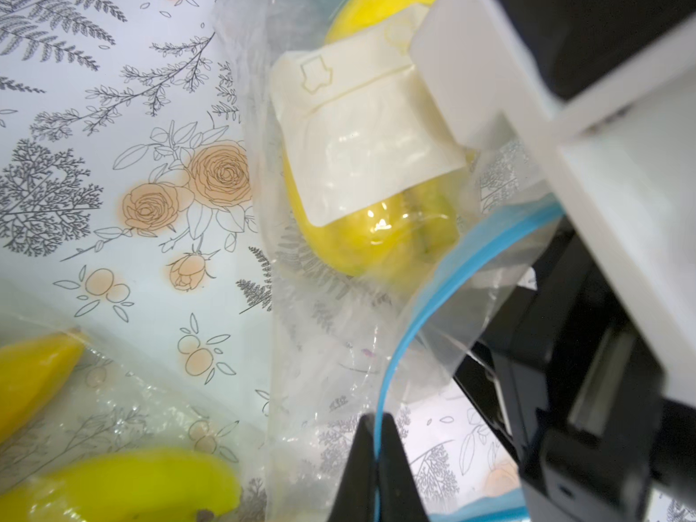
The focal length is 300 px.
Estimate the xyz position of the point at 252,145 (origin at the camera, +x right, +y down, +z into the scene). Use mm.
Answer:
(-58, -67, 192)

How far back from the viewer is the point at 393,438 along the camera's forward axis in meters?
0.08

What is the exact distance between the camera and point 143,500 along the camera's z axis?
11.3 centimetres

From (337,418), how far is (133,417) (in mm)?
95

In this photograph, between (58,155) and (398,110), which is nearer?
(398,110)

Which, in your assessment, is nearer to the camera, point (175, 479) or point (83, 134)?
point (175, 479)

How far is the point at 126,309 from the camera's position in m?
0.16

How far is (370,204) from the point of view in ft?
0.34

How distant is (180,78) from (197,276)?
0.391ft

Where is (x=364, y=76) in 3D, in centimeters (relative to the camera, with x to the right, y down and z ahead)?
(0.6, -5.9, 10.1)

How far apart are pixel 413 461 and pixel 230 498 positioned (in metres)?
0.09

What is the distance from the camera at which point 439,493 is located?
163 mm

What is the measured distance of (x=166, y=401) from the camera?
152 millimetres

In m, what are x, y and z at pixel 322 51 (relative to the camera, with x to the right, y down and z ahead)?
(-0.008, -0.068, 0.105)

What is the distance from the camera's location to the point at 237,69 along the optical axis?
0.666ft

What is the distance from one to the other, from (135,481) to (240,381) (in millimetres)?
52

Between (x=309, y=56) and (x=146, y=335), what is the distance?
142 mm

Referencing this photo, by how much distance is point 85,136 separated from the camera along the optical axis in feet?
0.58

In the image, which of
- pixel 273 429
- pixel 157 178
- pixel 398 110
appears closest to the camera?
pixel 398 110

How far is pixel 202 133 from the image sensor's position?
0.19m

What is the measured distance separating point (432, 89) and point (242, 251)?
0.458 ft

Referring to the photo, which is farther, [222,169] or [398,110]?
[222,169]

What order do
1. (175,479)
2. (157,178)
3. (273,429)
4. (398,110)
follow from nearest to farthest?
(398,110), (175,479), (273,429), (157,178)
